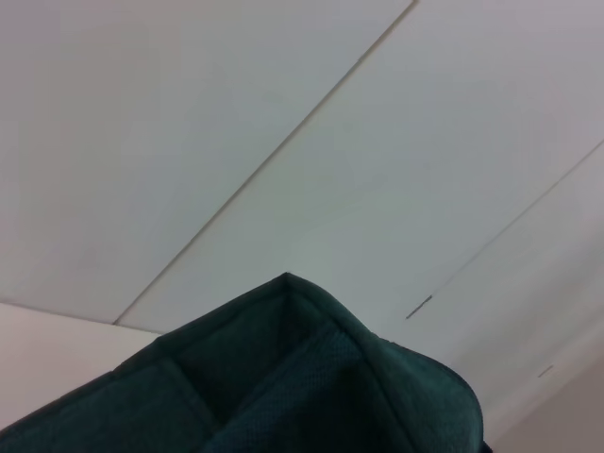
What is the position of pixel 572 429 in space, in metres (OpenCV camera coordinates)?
(0.678, 0.493, 1.424)

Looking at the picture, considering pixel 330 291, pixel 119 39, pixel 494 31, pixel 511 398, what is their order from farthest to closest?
pixel 511 398, pixel 330 291, pixel 494 31, pixel 119 39

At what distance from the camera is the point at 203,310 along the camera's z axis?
1.638 feet

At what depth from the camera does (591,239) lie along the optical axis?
32.28 inches

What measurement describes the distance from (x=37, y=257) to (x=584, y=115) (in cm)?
50.5

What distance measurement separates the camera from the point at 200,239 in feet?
1.42

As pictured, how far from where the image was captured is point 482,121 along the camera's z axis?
492 millimetres

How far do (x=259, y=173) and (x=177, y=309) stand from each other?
147mm

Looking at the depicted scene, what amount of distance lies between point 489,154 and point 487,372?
631 mm

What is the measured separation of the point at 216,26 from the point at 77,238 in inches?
6.43

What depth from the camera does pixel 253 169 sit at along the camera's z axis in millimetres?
404

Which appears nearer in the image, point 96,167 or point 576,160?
point 96,167

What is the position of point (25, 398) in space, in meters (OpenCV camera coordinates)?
(-0.157, 0.099, 0.337)

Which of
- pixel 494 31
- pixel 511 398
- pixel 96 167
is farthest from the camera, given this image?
pixel 511 398

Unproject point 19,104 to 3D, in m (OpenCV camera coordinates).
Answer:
(-0.139, -0.063, 0.293)

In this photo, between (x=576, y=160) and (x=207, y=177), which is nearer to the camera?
(x=207, y=177)

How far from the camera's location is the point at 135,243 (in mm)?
401

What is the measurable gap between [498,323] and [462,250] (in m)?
0.29

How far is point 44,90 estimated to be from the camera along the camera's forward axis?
294 mm

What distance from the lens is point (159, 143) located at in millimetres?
350

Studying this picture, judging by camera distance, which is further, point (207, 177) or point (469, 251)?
point (469, 251)

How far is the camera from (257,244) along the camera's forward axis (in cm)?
46.8

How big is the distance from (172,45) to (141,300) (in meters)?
0.22
